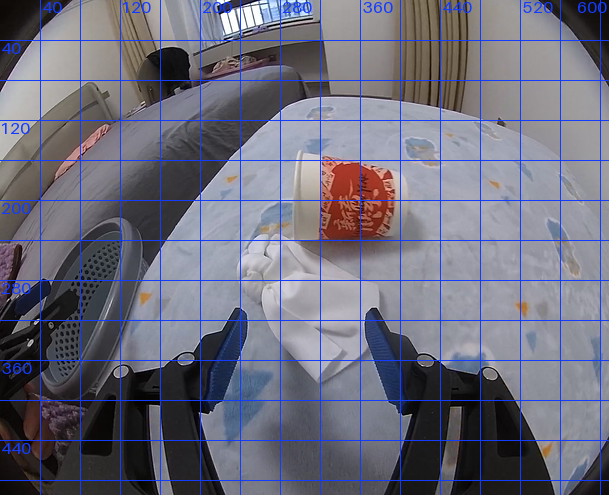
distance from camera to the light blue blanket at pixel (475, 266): 6 inches.
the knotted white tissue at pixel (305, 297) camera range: 6 inches.
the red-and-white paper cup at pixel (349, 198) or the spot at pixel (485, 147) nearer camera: The red-and-white paper cup at pixel (349, 198).
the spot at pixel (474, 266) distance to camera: 6 inches.
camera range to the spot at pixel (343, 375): 5 inches.
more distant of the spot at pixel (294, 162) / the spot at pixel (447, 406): The spot at pixel (294, 162).
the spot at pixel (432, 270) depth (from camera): 7 inches.
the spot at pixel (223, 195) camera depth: 10 inches.
